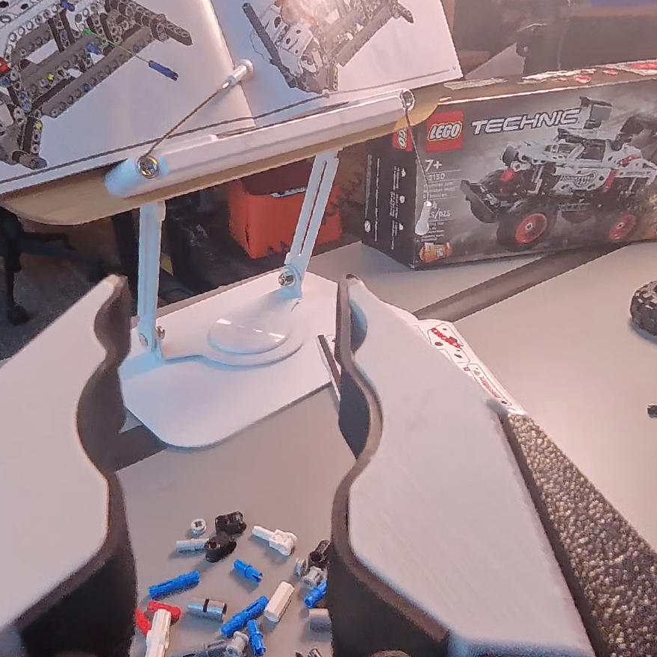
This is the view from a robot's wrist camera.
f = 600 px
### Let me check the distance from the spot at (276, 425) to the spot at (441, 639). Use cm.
31.0 cm

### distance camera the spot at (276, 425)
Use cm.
37.1 cm

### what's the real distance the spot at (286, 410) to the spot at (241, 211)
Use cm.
207.4 cm

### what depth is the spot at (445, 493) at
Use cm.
8.3 cm

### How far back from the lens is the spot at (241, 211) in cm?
236.8 cm

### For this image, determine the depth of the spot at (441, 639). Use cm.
6.5 cm

